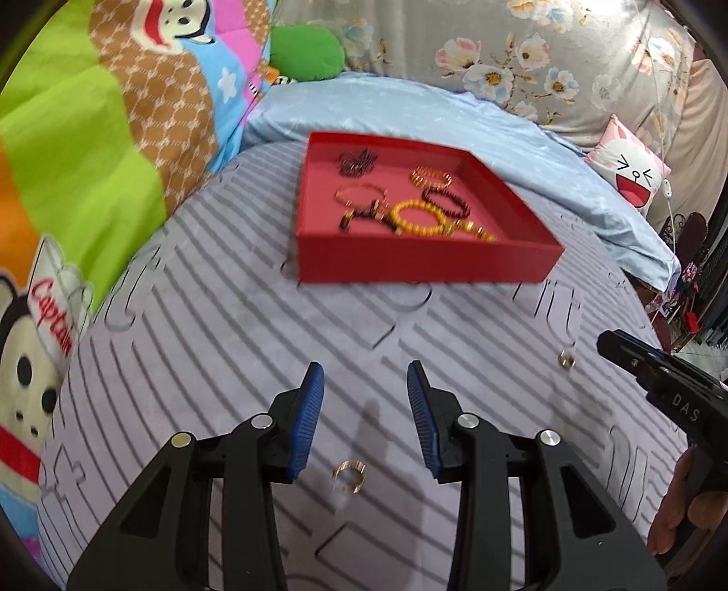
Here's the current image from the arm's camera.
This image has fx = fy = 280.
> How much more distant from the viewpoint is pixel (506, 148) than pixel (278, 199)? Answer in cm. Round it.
22 centimeters
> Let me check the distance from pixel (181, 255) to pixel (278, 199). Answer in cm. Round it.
12 centimeters
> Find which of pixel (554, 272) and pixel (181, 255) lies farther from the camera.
pixel (554, 272)
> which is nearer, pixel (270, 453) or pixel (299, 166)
pixel (270, 453)
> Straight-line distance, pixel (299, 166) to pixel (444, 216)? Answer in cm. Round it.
21 centimeters
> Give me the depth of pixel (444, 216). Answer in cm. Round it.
31 centimeters
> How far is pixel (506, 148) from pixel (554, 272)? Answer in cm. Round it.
39 centimeters
